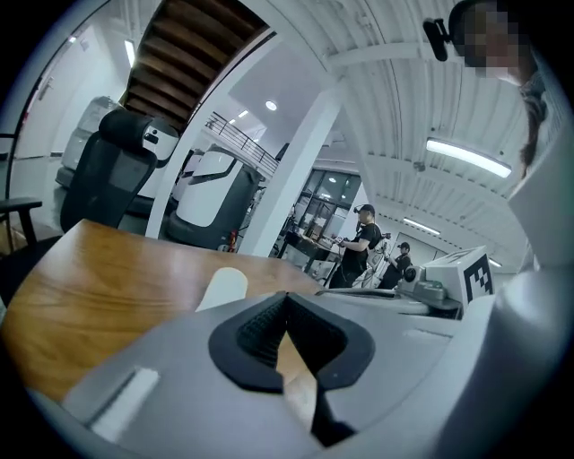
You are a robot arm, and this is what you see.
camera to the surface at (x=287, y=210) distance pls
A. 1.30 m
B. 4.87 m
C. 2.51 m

A

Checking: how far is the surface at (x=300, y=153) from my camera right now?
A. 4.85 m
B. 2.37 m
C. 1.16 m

C

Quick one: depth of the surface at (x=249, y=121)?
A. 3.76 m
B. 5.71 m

B

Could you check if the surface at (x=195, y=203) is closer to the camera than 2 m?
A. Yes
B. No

A

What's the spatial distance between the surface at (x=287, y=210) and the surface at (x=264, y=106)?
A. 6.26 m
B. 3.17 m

A

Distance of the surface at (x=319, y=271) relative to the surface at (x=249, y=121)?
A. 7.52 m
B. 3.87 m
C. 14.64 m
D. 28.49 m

A

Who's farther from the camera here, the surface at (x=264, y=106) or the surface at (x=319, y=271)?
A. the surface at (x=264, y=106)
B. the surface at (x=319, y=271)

A

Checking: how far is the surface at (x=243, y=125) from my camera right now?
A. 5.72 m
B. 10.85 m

A

